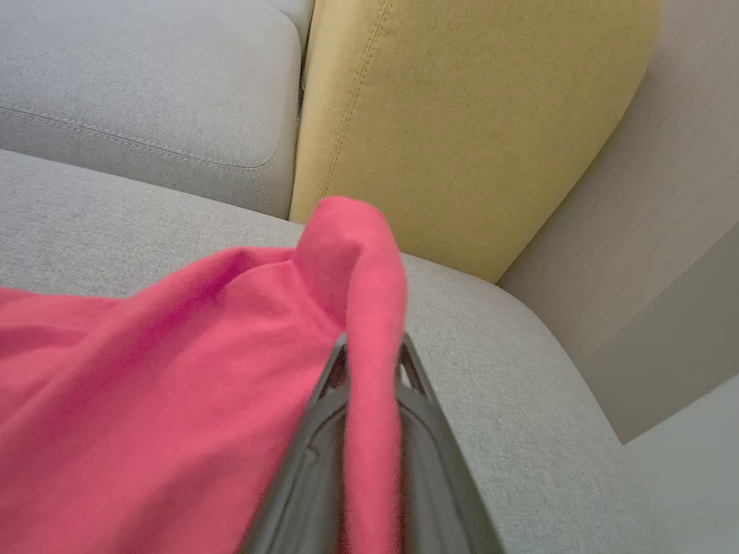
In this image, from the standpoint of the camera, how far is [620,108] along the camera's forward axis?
376 millimetres

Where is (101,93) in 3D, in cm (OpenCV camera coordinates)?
(-29.0, -19.8, 41.8)

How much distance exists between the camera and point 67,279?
20.7 cm

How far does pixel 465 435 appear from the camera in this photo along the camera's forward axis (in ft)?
0.753

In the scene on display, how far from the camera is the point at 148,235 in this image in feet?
0.871

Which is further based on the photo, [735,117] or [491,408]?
[735,117]

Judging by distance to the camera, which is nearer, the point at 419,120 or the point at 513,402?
the point at 513,402

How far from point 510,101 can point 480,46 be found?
2.19 inches

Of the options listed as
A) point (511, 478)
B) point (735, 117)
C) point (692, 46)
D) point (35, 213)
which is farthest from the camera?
point (692, 46)

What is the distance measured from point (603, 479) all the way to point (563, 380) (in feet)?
0.323

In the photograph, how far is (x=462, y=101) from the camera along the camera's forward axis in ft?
1.191

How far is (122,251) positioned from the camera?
241 millimetres

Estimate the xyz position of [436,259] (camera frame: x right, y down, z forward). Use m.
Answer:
(0.082, -0.020, 0.470)

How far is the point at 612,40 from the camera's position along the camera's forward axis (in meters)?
0.345

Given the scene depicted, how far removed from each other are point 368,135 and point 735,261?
1.118ft

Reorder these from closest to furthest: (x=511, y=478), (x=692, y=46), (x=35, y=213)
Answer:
(x=511, y=478), (x=35, y=213), (x=692, y=46)

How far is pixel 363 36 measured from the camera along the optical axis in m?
0.369

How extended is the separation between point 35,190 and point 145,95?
8.58 inches

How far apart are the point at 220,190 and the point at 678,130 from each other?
1.584 feet

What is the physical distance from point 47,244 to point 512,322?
382 mm

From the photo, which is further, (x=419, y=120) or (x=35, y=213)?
(x=419, y=120)

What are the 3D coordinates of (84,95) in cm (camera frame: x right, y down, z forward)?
(-30.5, -19.5, 41.3)

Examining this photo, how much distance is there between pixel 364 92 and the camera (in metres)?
0.381
